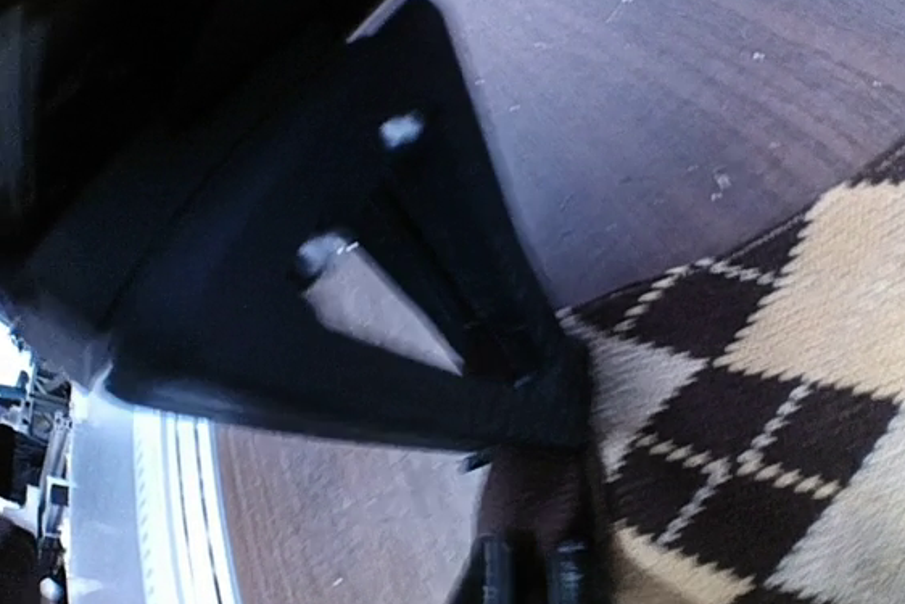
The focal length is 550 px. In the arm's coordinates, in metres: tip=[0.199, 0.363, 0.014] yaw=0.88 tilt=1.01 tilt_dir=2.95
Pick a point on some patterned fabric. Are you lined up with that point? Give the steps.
Patterned fabric: at (812, 413)
Going straight down, the gripper lands at: (556, 554)
Offset right in the image ≈ 0.053 m
Offset up in the image ≈ 0.021 m
Image right, in the arm's axes = (cos(yaw), sin(yaw)) = (cos(0.88), sin(0.88)) = (0.637, 0.771)
Image up, in the arm's axes = (-sin(yaw), cos(yaw)) = (-0.771, 0.637)
Move = offset right × image right + offset up × image up = 0.053 × (0.637, 0.771) + 0.021 × (-0.771, 0.637) = (0.018, 0.054) m
Goal = tip + move = (0.199, 0.363) + (0.018, 0.054) = (0.217, 0.417) m
Distance to move = √(0.018² + 0.054²) = 0.057 m
Lined up (within 0.02 m)? 0.057 ≥ 0.02, so no
